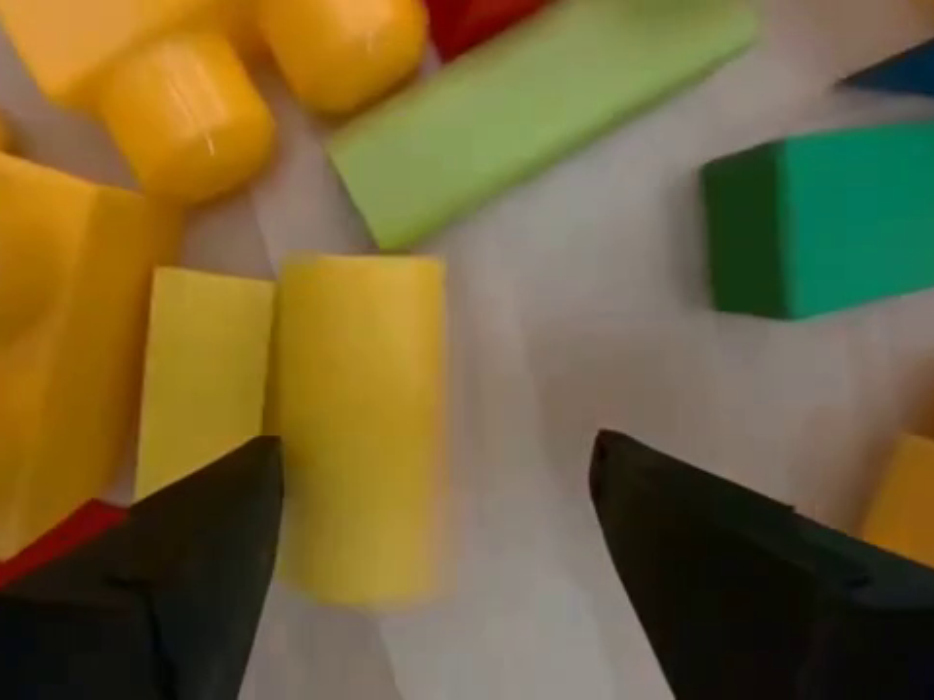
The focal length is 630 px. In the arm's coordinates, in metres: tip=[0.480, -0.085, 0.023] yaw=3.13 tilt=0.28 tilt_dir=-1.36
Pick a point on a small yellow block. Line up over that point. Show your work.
Small yellow block: at (355, 407)
Spot straight below the gripper: (440, 450)
Error right in the picture ~ -0.015 m
Error up in the picture ~ 0.009 m
Picture right, in the arm's axes = (cos(yaw), sin(yaw)) = (cos(3.13), sin(3.13)) = (-1.000, 0.012)
Picture up, in the arm's axes = (-sin(yaw), cos(yaw)) = (-0.012, -1.000)
Move = error right * picture right + error up * picture up = -0.015 * (-1.000, 0.012) + 0.009 * (-0.012, -1.000) = (0.015, -0.009) m
Goal = tip + move = (0.480, -0.085) + (0.015, -0.009) = (0.495, -0.094) m
Length of the move = sqrt(0.015**2 + (-0.009)**2) = 0.017 m
Lined up before the move (within 0.02 m)? 0.017 < 0.02, so yes
